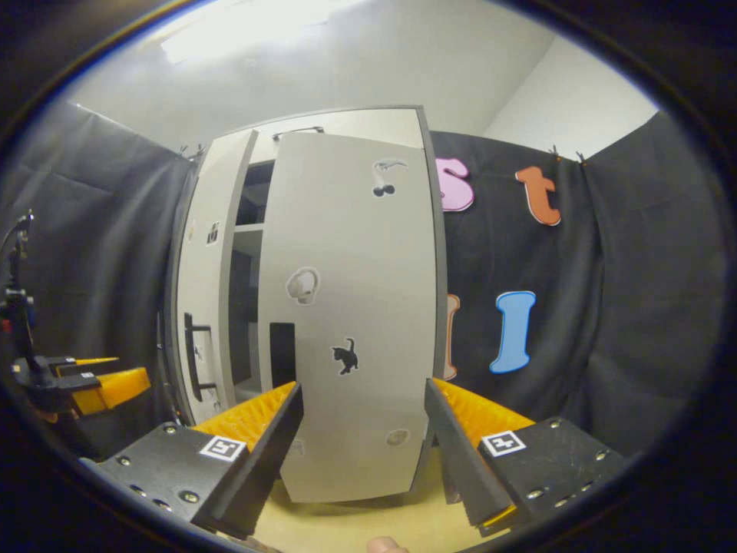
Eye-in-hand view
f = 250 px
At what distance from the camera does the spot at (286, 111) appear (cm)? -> I'd say 136.7 cm.
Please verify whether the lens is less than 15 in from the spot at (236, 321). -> no
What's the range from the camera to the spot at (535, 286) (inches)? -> Estimated at 26.1 in.
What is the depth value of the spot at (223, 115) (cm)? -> The depth is 114.8 cm.
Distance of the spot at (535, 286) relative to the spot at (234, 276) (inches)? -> It's about 35.1 in.
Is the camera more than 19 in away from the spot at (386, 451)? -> no
